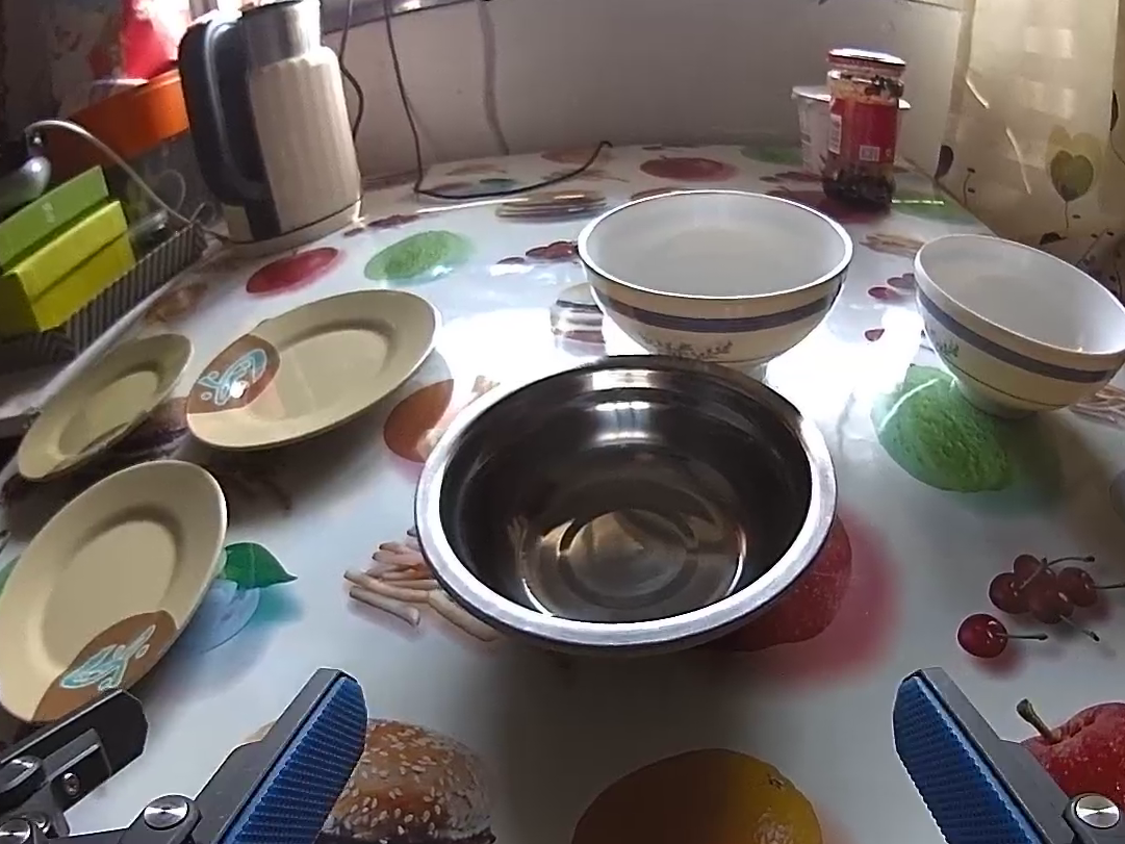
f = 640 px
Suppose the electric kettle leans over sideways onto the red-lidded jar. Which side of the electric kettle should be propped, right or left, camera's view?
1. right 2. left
1
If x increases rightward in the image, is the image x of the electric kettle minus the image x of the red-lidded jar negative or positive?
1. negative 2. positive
1
